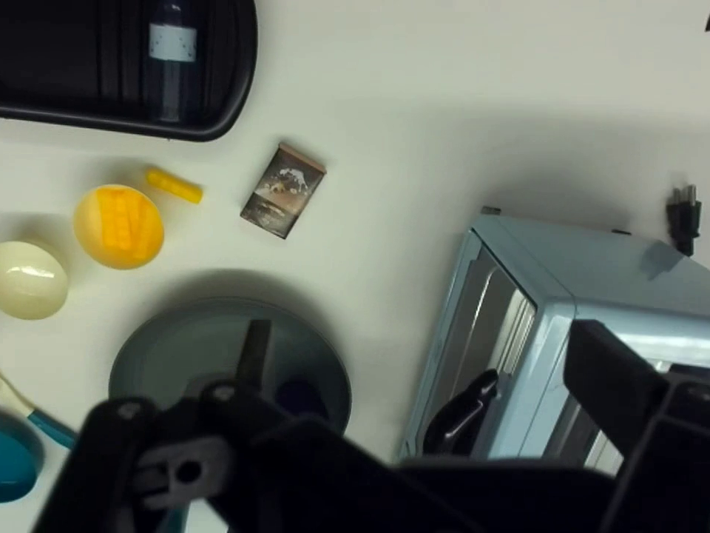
Work out how far the black tray at (95, 121) is from the camera's viewpoint.
Approximately 43.6 centimeters.
Does pixel (48, 124) or pixel (408, 299) sit farther from the camera?
Pixel (408, 299) lies farther out.
What's the camera depth reading for the empty cream bowl at (21, 280)?
About 50.0 centimeters.
